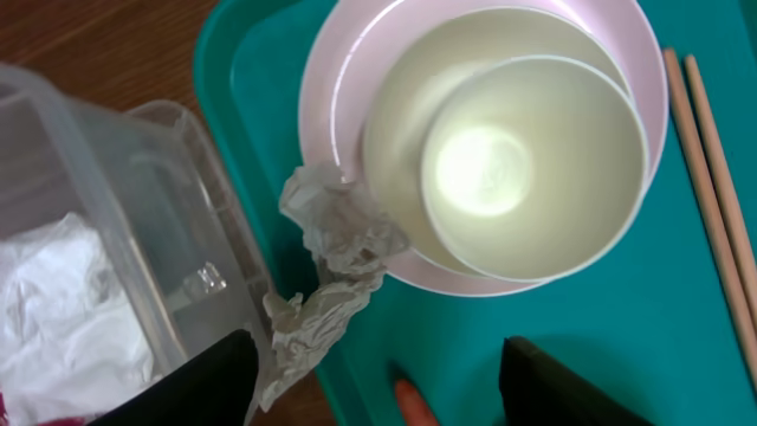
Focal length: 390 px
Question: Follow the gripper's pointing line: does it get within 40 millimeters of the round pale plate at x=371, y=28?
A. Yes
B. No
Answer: B.

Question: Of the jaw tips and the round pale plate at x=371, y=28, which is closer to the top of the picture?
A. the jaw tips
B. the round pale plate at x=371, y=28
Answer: B.

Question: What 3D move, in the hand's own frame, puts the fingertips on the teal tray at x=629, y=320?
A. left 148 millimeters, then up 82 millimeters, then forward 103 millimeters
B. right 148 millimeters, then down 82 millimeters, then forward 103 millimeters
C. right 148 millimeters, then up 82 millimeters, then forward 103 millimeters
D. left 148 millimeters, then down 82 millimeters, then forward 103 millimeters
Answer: B.

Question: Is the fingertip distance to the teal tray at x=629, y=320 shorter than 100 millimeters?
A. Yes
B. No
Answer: B.

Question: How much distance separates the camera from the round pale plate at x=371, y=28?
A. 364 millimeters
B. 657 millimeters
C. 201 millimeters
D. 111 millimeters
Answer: C.

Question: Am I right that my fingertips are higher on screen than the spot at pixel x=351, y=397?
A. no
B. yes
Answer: B.

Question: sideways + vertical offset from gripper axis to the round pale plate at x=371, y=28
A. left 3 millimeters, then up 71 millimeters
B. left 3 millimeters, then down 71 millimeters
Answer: A.

